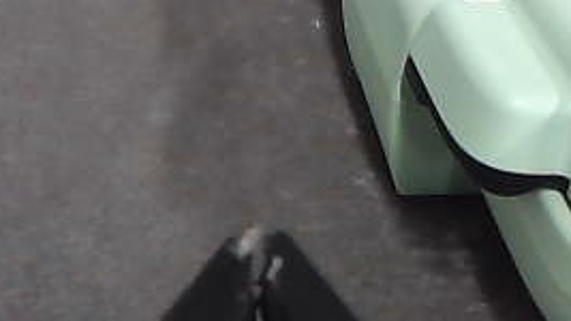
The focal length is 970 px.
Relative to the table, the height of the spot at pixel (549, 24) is 8.2cm.
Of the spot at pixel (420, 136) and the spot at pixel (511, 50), the spot at pixel (420, 136) is lower.
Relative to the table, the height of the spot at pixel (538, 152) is 6.5cm.
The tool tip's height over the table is 11.5cm.
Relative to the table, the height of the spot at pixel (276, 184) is 0.0cm.
